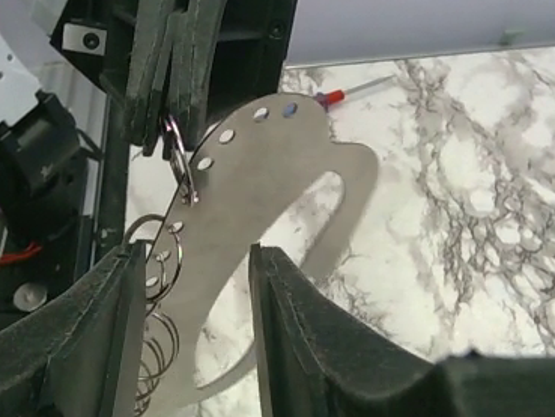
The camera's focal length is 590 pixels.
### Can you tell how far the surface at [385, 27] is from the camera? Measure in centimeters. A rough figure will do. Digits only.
79

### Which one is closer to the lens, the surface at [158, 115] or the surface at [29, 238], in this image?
surface at [158, 115]

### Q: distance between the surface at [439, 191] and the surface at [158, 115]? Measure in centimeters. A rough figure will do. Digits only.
51

